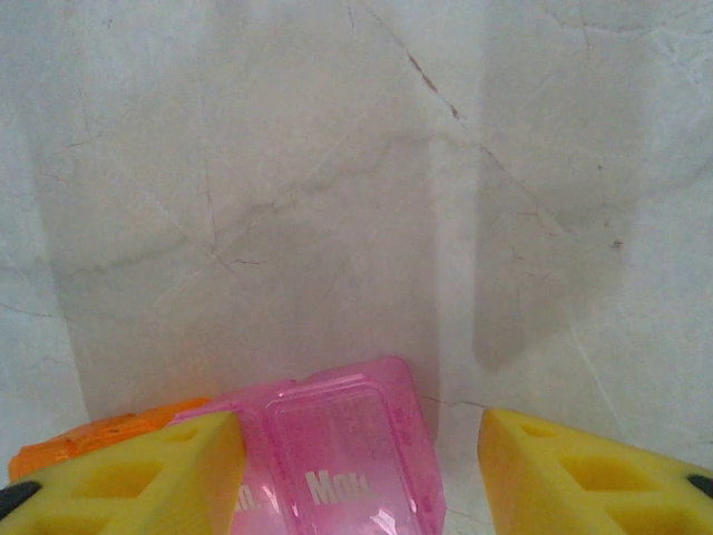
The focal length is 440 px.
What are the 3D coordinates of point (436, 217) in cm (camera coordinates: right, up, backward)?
(1.9, 1.1, -9.7)

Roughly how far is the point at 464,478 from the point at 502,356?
31mm

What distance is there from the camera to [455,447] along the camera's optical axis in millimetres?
101

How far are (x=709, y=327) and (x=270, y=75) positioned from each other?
0.108m

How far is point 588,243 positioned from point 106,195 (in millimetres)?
128

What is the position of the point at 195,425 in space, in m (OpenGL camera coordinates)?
(-0.030, -0.030, -0.083)

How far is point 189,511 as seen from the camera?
66 mm

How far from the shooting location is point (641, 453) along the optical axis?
0.229 ft

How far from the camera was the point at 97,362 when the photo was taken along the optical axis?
0.137 metres

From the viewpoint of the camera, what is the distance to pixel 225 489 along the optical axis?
82 millimetres

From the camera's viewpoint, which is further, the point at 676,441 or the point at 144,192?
the point at 144,192

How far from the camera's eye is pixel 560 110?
87 millimetres

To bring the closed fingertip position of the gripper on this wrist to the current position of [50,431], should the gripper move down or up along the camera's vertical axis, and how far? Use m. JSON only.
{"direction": "down", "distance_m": 0.021}

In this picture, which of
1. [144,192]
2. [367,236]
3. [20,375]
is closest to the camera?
[367,236]

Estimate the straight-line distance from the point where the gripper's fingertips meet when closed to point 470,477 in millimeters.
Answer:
30

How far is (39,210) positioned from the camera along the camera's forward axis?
5.47 inches

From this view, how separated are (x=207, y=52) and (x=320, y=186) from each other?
47 mm

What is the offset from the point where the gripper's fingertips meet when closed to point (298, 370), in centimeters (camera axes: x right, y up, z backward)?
(-1.5, 0.9, -2.0)

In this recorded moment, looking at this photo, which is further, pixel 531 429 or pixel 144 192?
pixel 144 192

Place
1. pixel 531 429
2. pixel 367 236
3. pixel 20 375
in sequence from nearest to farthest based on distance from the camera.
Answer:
pixel 531 429 → pixel 367 236 → pixel 20 375

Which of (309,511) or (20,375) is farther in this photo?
(20,375)

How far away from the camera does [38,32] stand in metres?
0.131

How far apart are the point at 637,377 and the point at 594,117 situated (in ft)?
0.172

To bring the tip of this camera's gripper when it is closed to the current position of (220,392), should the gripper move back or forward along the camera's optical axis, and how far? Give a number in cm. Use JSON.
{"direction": "forward", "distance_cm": 3.0}

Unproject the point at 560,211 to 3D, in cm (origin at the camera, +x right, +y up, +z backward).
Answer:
(4.3, 1.2, -8.9)

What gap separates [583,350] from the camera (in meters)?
0.090

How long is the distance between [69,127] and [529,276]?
0.136m
